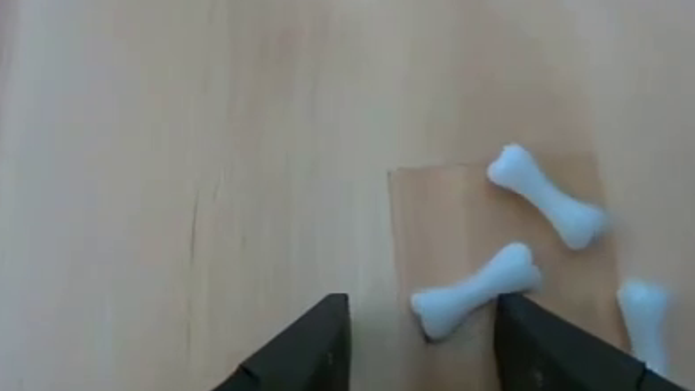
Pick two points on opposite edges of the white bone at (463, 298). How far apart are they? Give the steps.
True size ≈ 2.5 cm
Endpoints: (418, 322), (534, 261)
Apparent size = √((534 − 418)² + (322 − 261)²) = 131 px
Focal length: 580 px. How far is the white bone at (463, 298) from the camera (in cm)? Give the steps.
Distance = focal length × true size ÷ apparent size = 580 × 2.5 ÷ 131 = 11.1 cm
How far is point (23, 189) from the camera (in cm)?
12.5
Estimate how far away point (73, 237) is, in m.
0.121
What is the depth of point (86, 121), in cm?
12.9
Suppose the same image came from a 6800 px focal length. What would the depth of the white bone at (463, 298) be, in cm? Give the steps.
Distance = focal length × true size ÷ apparent size = 6800 × 2.5 ÷ 131 = 129.8 cm
